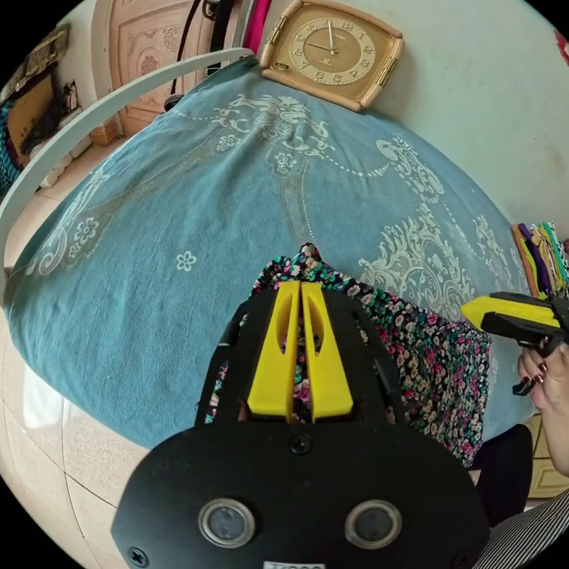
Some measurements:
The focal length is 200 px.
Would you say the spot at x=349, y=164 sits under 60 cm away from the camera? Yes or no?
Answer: yes
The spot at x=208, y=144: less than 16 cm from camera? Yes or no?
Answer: no
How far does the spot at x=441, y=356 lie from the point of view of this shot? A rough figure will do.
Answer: 22 cm
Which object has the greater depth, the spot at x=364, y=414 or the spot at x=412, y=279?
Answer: the spot at x=412, y=279
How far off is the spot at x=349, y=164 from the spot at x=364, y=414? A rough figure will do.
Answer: 44 cm
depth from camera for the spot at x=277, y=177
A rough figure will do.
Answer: 31 cm
